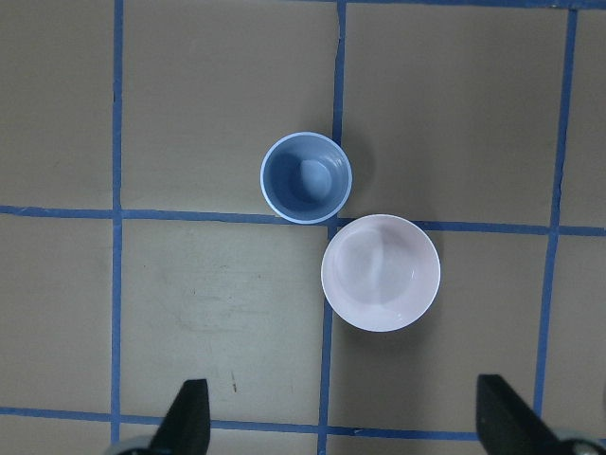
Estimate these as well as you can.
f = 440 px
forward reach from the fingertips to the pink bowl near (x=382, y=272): 0.321 metres
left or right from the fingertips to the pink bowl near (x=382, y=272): right
